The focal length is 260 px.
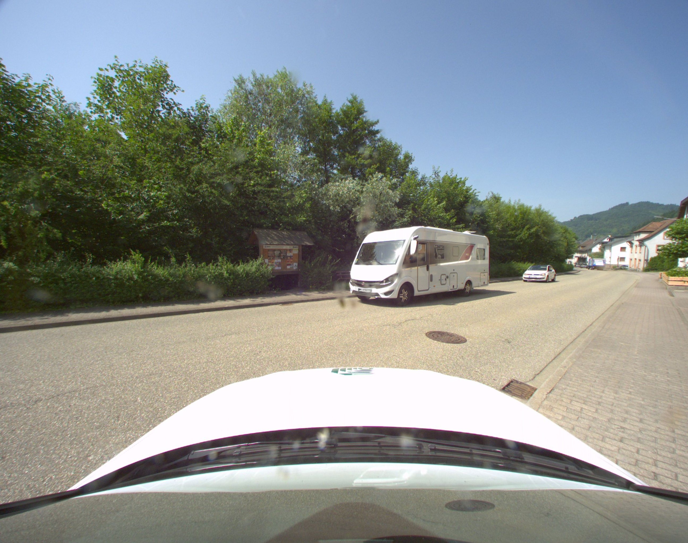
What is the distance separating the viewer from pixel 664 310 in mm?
8714

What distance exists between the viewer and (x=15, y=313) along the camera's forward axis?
235 inches

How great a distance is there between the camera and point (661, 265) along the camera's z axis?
52.7 metres

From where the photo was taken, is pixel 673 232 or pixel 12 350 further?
pixel 673 232

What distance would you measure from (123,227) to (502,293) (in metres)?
15.8

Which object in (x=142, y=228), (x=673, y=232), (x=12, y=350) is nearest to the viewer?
(x=12, y=350)

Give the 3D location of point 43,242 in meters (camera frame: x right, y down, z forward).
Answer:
(-7.85, -0.68, 6.61)

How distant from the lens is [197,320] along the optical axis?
5999 millimetres

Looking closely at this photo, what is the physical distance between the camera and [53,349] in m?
4.02

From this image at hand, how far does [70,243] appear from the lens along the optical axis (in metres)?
8.25

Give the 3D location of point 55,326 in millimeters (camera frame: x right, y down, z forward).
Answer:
(-6138, 1177, 5394)

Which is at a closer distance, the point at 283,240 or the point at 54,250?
the point at 54,250

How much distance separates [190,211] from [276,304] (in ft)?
17.7

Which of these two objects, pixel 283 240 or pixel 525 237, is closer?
pixel 283 240

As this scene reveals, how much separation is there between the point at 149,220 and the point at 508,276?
94.0 ft

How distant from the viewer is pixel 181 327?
18.1ft

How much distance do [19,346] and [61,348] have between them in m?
0.72

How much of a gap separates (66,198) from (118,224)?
207 centimetres

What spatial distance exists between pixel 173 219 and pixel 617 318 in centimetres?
1471

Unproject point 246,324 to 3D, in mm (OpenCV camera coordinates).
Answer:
(-2300, 1202, 5786)

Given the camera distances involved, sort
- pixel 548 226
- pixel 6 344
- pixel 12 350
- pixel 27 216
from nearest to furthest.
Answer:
pixel 12 350, pixel 6 344, pixel 27 216, pixel 548 226

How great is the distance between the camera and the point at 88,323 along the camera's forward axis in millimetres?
5774

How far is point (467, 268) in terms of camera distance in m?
11.1
